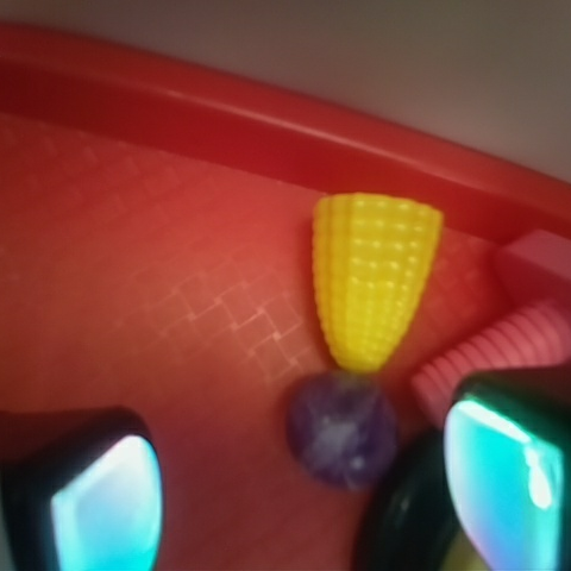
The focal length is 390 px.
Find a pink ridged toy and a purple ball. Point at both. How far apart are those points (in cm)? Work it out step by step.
Pink ridged toy: at (541, 327), depth ≈ 9.6 cm
Purple ball: at (340, 430), depth ≈ 8.4 cm
Difference across the image ≈ 5.6 cm
Depth difference = 9.6 - 8.4 = 1.2 cm
Straight-line distance = √(difference across the image² + depth difference²) = √(5.6² + 1.2²) = 5.7 cm
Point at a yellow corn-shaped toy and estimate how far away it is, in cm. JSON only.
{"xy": [371, 274], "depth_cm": 9.1}
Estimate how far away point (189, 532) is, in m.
0.097
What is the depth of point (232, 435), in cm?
10.2
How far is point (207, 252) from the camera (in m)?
0.107
